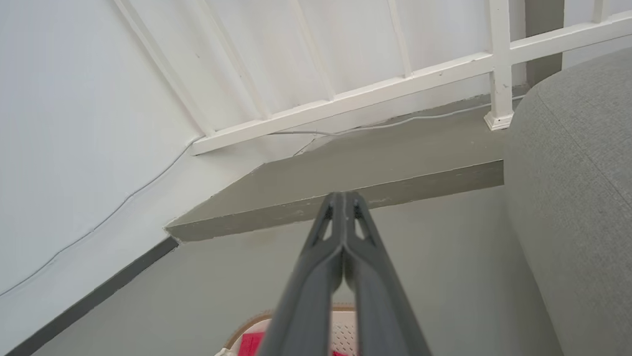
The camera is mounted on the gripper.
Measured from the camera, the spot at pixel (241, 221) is 0.89 meters away.
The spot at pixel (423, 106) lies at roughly 0.92 meters from the camera.
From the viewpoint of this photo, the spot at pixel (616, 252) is 0.20 meters away.
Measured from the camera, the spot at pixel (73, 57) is 0.72 meters away.
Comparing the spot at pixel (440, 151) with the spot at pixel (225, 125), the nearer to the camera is the spot at pixel (440, 151).
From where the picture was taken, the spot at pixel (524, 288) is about 0.47 meters away.
